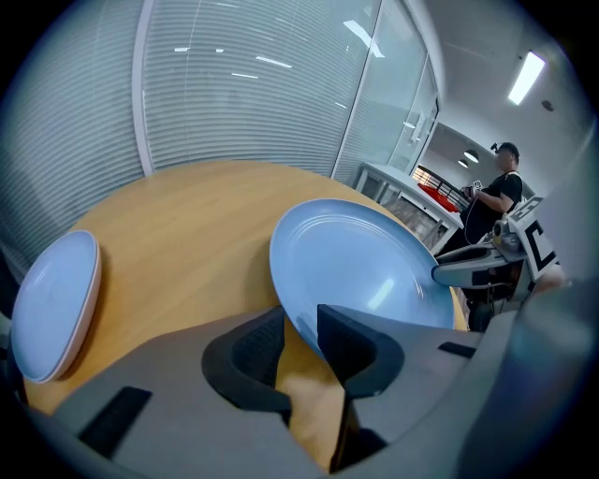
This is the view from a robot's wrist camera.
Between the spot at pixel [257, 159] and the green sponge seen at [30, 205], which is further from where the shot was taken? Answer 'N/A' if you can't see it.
N/A
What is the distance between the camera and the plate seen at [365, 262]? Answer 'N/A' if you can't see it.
Approx. 17 cm
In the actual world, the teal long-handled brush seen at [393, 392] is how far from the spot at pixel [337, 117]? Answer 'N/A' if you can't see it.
N/A
